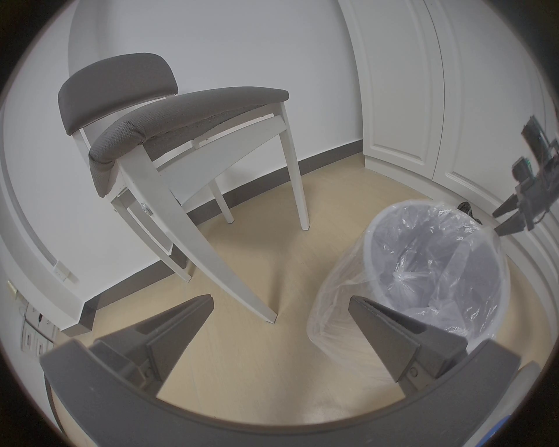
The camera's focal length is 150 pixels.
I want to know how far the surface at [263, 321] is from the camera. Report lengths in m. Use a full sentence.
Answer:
Looking through the camera, the surface at [263, 321] is about 0.348 m away.
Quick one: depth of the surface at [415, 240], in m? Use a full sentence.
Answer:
The surface at [415, 240] lies at roughly 0.207 m from the camera.
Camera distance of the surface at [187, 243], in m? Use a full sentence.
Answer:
Looking through the camera, the surface at [187, 243] is about 0.140 m away.
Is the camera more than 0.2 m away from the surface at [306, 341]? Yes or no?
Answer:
Yes
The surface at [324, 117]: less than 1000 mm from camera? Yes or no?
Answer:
Yes
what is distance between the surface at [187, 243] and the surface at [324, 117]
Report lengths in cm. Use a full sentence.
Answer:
The real-world distance between the surface at [187, 243] and the surface at [324, 117] is approximately 94.3 cm.
